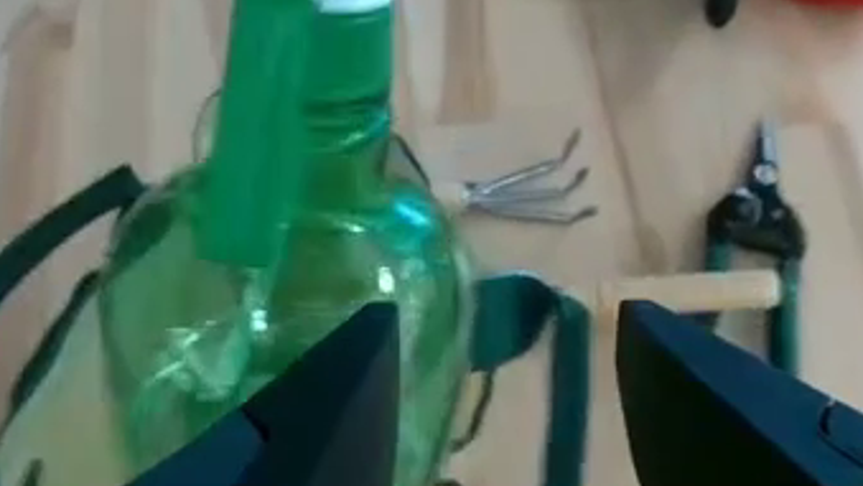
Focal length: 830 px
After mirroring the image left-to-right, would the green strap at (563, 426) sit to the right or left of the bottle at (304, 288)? Left.
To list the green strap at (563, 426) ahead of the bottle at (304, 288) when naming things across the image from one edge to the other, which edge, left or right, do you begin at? Right.
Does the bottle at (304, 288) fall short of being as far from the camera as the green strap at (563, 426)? Yes.
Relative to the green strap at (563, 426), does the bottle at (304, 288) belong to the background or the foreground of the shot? The foreground.
